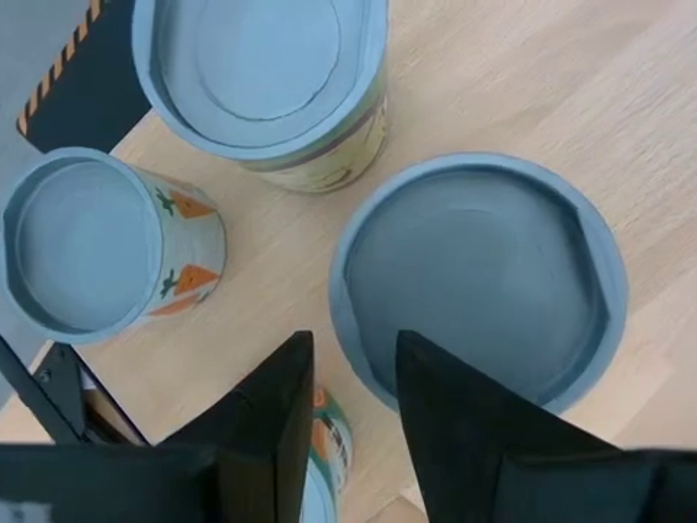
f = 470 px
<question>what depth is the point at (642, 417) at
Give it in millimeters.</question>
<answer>321</answer>
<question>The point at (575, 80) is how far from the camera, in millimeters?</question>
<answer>182</answer>
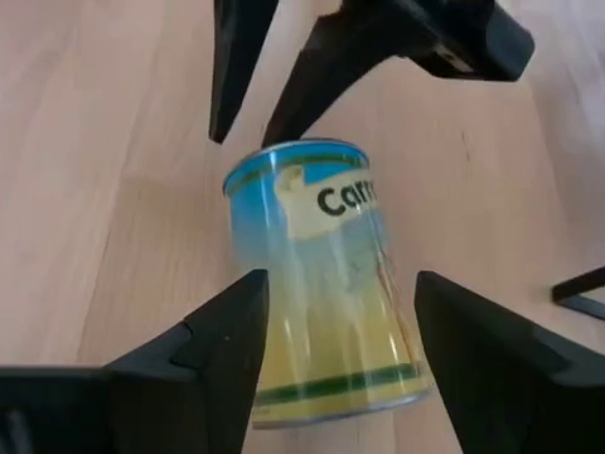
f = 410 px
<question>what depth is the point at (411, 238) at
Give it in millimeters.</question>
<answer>240</answer>
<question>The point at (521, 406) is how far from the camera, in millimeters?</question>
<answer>65</answer>
